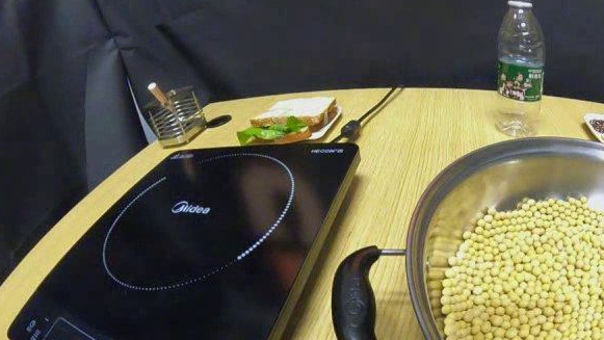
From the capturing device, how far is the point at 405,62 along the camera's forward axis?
644 millimetres

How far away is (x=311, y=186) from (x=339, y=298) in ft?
0.465

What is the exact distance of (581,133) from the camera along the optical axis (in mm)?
353

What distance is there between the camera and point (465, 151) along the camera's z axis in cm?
37.6

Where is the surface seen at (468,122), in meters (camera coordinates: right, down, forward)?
(0.241, -0.089, 0.447)

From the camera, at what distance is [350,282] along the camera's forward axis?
0.521 feet

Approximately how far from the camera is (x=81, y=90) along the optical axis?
0.743 m

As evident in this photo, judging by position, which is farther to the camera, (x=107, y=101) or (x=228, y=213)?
(x=107, y=101)

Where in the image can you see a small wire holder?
[177,114]

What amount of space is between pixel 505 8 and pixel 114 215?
0.730 meters

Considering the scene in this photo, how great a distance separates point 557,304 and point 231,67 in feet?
2.726

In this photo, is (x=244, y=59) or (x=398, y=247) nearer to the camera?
(x=398, y=247)

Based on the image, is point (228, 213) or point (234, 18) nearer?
point (228, 213)

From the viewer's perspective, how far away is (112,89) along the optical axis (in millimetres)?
802

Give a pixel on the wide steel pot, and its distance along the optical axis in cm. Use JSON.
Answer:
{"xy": [592, 299], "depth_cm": 14.8}

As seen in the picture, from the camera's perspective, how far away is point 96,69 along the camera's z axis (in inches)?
29.86

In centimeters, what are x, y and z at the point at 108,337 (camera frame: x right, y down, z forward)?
(-14.0, 12.2, 17.5)

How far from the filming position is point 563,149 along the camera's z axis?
22.6 cm

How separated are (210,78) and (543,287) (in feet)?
2.834
